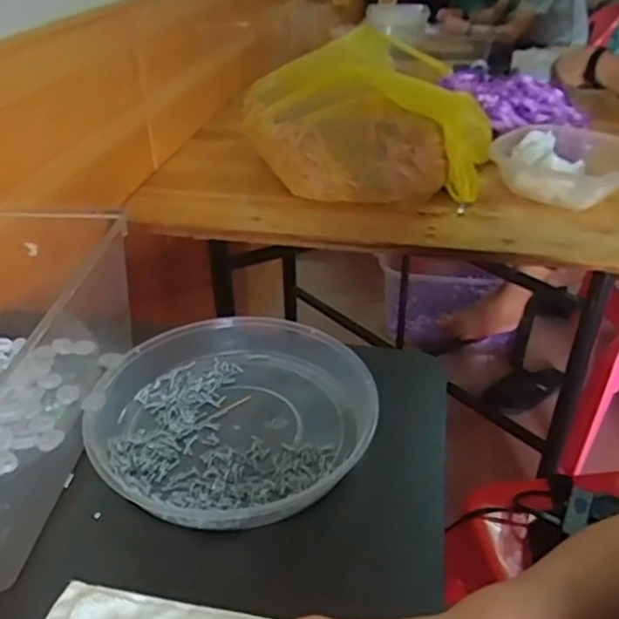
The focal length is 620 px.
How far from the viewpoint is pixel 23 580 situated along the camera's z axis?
16.55 inches

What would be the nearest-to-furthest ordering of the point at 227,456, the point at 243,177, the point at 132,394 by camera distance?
the point at 227,456
the point at 132,394
the point at 243,177

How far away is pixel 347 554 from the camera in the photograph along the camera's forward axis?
0.506m

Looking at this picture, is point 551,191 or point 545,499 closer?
point 545,499

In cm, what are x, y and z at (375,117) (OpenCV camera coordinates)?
(9.9, -29.0, 93.5)

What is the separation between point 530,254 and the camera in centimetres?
85.2

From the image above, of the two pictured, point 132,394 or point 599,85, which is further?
point 599,85

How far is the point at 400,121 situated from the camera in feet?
3.031

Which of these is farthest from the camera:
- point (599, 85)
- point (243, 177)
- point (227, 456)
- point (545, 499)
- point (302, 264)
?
point (302, 264)

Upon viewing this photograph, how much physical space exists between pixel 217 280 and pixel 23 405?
0.677 m

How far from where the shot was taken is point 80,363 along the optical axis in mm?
603

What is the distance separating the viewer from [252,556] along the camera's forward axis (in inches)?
18.63

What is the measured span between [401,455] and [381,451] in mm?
19

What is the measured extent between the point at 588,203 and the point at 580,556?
2.249 ft

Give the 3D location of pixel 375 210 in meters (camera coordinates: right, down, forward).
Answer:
(0.097, -0.146, 0.915)

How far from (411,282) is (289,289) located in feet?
1.206

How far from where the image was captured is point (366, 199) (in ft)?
3.052

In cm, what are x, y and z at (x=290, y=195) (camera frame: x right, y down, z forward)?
(-3.0, -18.4, 100.3)

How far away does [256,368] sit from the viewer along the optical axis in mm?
605

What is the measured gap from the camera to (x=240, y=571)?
18.28 inches

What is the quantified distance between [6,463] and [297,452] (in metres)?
0.234

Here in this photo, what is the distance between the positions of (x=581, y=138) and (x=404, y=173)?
391 mm

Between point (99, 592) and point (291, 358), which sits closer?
point (99, 592)
